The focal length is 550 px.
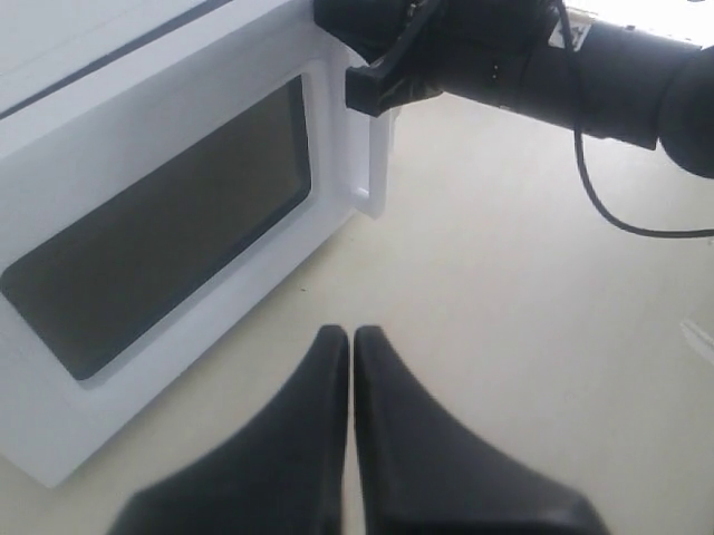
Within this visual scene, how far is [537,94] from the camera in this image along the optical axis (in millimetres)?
298

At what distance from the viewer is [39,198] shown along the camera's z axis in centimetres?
27.1

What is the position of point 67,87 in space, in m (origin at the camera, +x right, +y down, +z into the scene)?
(-0.149, -0.081, 0.288)

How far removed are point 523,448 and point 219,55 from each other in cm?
34.1

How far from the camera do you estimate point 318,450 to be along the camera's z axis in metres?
0.067

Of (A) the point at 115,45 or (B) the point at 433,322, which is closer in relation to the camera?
(A) the point at 115,45

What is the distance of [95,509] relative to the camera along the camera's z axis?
390mm

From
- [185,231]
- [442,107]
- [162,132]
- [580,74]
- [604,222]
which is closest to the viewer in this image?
[580,74]

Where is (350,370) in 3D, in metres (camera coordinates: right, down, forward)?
(-0.001, 0.022, 0.095)

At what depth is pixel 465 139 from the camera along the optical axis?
2.102 ft

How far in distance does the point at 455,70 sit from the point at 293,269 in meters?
0.244

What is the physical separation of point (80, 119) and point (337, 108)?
0.652 feet

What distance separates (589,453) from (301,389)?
0.387m

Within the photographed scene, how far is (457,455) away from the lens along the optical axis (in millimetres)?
66

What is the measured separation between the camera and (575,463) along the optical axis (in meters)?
0.400

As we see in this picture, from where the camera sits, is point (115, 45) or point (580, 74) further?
point (115, 45)

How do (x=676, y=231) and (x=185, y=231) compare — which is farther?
(x=676, y=231)

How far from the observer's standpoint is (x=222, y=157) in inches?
14.35

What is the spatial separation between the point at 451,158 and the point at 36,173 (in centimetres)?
44.4

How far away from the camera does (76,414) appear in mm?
360

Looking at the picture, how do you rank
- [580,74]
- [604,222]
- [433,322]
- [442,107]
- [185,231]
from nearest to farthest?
[580,74]
[185,231]
[433,322]
[604,222]
[442,107]

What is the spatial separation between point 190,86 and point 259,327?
0.235 meters

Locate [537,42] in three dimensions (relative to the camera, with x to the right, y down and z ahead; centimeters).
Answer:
(9.4, -10.3, 28.5)
